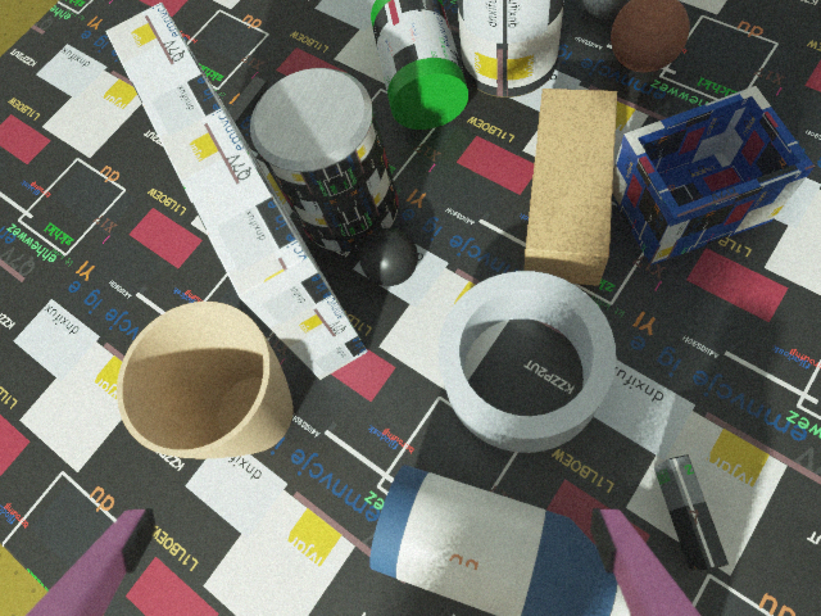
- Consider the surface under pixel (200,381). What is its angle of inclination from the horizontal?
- ~78 degrees
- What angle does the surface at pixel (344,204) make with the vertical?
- ~0 degrees
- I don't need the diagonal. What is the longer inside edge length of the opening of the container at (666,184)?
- ~0.075 meters
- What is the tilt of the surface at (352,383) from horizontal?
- ~0 degrees
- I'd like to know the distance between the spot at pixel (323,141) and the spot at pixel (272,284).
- ~0.106 meters
